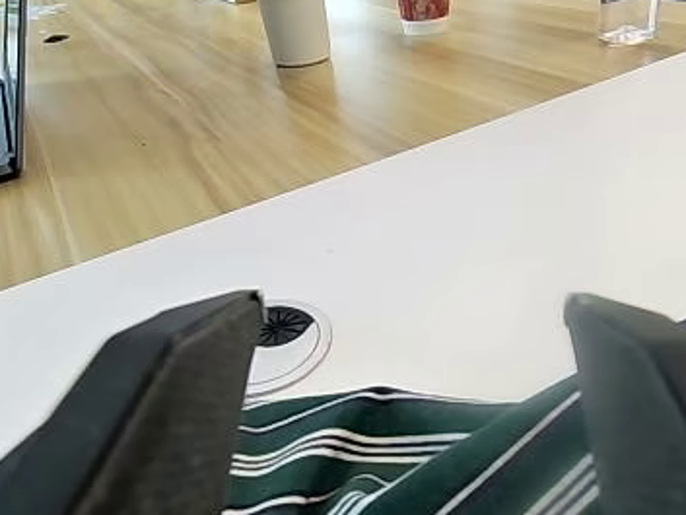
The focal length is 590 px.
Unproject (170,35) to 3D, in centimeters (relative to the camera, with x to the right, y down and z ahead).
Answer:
(-22.2, -28.8, 78.2)

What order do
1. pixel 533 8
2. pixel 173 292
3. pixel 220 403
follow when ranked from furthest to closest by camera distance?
pixel 533 8
pixel 173 292
pixel 220 403

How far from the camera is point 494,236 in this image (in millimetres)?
292

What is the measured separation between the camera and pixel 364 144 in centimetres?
42.5

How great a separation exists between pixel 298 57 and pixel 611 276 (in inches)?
17.49

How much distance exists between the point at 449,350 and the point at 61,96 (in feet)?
1.80

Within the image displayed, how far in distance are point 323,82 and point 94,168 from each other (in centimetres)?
21.6

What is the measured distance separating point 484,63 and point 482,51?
0.132ft

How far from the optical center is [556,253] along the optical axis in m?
0.27

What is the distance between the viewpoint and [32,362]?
0.877 feet

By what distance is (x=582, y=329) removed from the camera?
0.08 meters

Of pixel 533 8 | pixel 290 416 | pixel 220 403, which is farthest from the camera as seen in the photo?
pixel 533 8

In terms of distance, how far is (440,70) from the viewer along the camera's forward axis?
53.4 centimetres

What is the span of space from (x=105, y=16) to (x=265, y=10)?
1.601ft

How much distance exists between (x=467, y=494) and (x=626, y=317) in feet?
0.33

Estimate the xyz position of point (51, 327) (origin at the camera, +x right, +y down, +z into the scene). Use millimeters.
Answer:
(-134, 32, 286)

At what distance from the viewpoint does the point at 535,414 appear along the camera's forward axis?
0.17 meters

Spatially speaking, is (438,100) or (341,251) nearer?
(341,251)

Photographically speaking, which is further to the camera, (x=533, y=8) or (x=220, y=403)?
(x=533, y=8)

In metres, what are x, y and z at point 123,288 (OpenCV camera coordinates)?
(-0.108, 0.015, 0.303)

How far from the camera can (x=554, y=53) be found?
53.5 cm

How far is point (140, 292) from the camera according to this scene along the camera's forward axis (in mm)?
298

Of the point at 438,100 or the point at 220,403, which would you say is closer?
the point at 220,403
